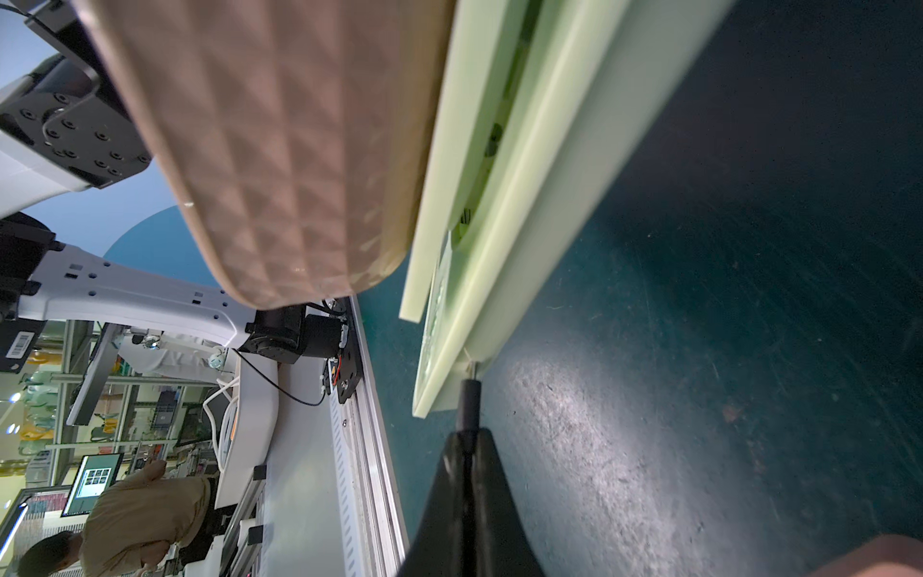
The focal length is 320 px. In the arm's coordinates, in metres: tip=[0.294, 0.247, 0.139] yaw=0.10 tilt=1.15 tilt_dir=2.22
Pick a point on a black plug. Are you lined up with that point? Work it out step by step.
Black plug: at (469, 398)
Where the gripper would land, going straight down: (649, 445)
Error right in the image ≈ 0.006 m, after correcting for the viewing angle (in raw pixels, the point is left of the landing spot)
Error up in the image ≈ 0.013 m
Image right, in the arm's axes = (cos(yaw), sin(yaw)) = (cos(0.10), sin(0.10)) = (0.995, 0.100)
Image up, in the arm's axes = (-sin(yaw), cos(yaw)) = (-0.100, 0.995)
Move = error right · image right + error up · image up = 0.006 · (0.995, 0.100) + 0.013 · (-0.100, 0.995) = (0.005, 0.014) m
Goal = tip + move = (0.294, 0.247) + (0.005, 0.014) = (0.299, 0.261) m
Length of the move = √(0.005² + 0.014²) = 0.015 m
Lined up (within 0.02 m)? 0.015 < 0.02, so yes
